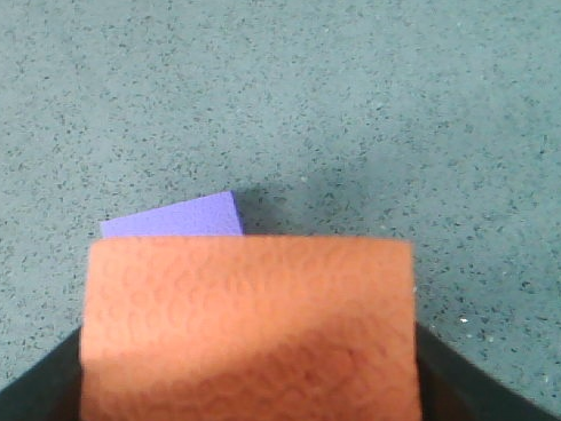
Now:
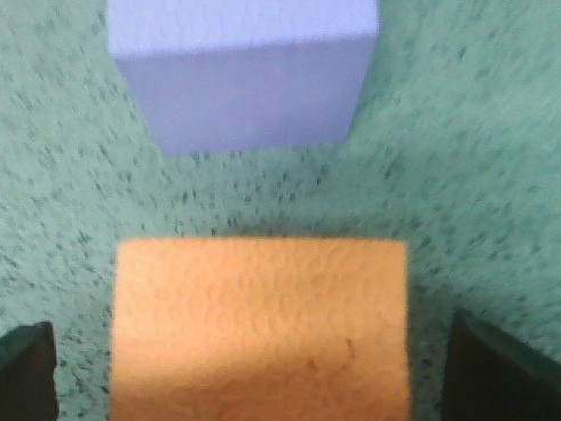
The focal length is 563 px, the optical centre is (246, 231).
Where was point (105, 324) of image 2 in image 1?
out of view
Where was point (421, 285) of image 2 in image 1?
out of view
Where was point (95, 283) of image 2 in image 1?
out of view
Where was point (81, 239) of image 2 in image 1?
out of view
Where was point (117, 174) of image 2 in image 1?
hidden
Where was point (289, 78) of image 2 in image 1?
hidden
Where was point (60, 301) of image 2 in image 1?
out of view
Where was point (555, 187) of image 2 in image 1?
hidden
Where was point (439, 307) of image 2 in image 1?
out of view
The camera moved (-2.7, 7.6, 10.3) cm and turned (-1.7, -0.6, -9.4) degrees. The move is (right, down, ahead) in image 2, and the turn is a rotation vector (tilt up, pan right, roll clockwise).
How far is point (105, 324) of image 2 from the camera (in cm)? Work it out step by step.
Same point in image 1: out of view, so can't triangulate
Estimated depth ≈ 17.2 cm
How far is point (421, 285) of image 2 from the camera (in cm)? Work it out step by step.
Same point in image 1: out of view, so can't triangulate
Estimated depth ≈ 16.9 cm
